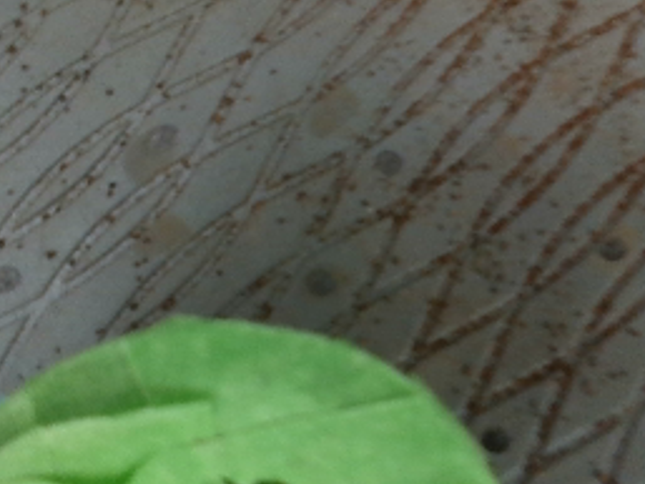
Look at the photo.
Prompt: How far apart are the point at (199, 374) and the point at (234, 179) in real space, point to point, in mm? Return JSON.
Response: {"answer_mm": 48}

Prompt: I want to know how far the point at (520, 66) is from the camera. In mm, please. Return JSON.
Response: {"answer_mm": 107}

Prompt: How far off is the point at (104, 196) from the point at (372, 1), in mm? Return JSON.
Response: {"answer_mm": 46}

Prompt: Any idea how far the point at (520, 66) is from the point at (86, 131), in mm? Return JSON.
Response: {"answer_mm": 60}

Prompt: Answer this for the image: the point at (199, 374) closer to the camera than the point at (104, 196)? Return JSON.
Response: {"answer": true}

Prompt: what is distance of the point at (86, 131) to the camera
In mm, please. Return JSON.
Response: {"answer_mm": 105}

